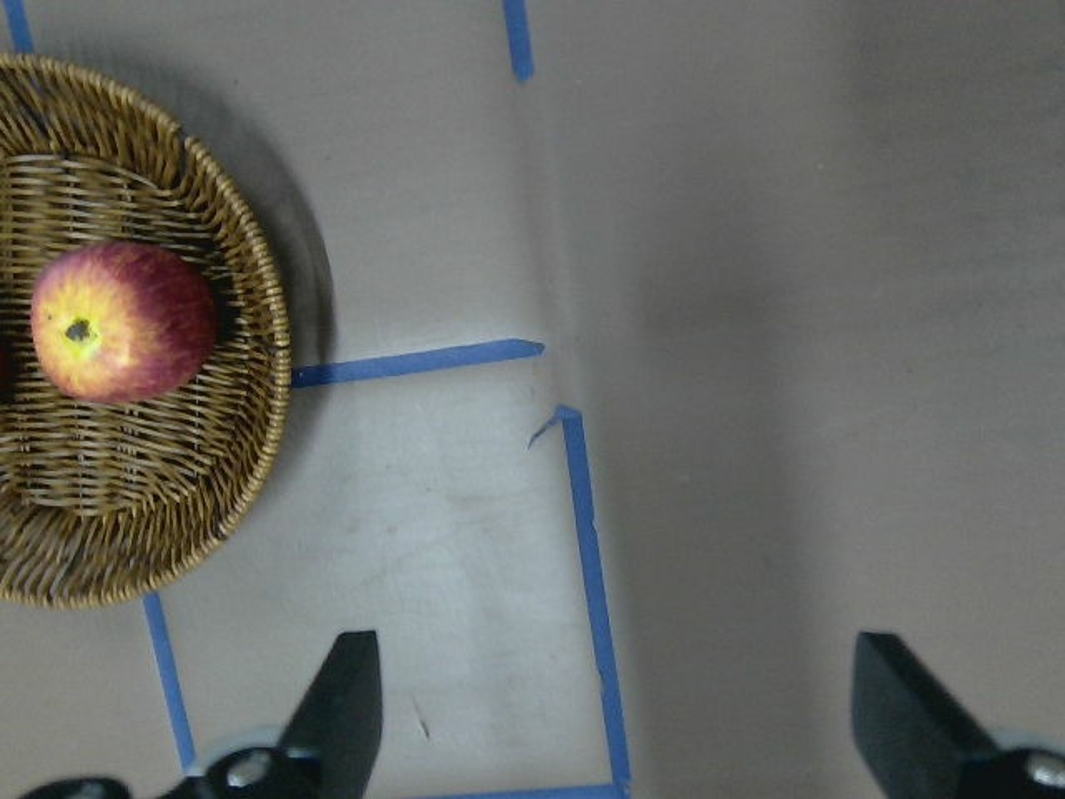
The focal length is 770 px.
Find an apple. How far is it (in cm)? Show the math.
Location: (123, 317)
Opposite edges: (124, 242), (124, 401)
Apparent span = 401 - 242 = 159 px
Physical span: about 6.5 cm
Distance from the camera = focal length * physical span / apparent span = 770 * 6.5 / 159 = 31.5 cm
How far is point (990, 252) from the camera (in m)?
0.325
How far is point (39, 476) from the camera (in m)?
0.357
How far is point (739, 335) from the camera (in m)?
0.336
